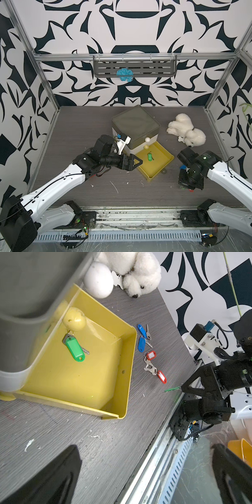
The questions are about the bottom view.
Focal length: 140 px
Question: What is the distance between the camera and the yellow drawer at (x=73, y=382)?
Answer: 0.27 m

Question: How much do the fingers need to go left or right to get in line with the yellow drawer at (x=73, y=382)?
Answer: 0.13 m to the left

